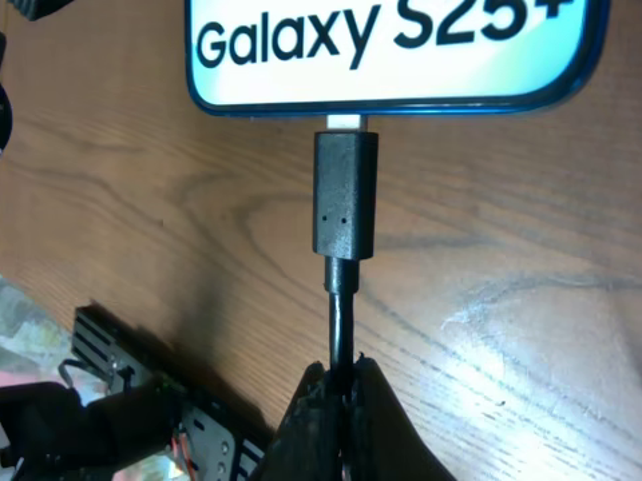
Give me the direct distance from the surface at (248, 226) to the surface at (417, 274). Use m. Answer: 0.156 m
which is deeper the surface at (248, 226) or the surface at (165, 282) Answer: the surface at (165, 282)
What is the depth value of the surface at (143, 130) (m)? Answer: 0.455 m
